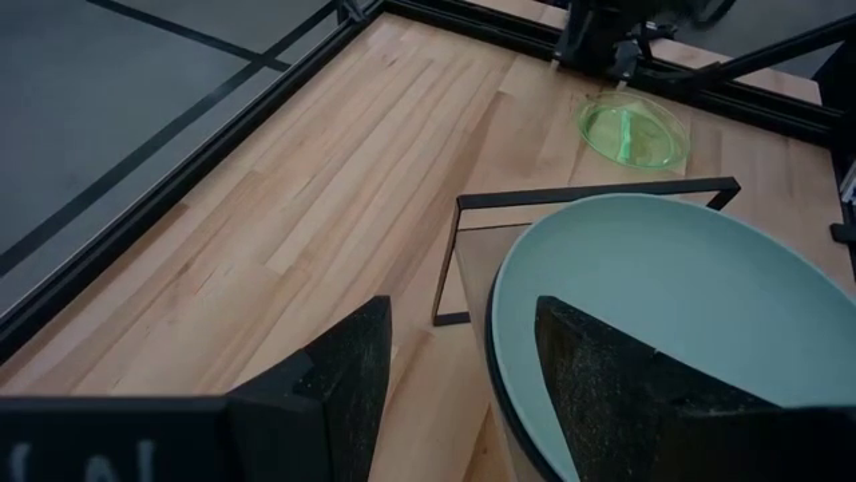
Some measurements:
In the approach direction, what's the distance between the fingertips and the mint-green plate @ (669, 308)? Tell me briefly. Roughly 12.3 cm ahead of the tips.
Is the mint-green plate @ (669, 308) left or right of the robot hand? Tell me briefly. My answer: right.
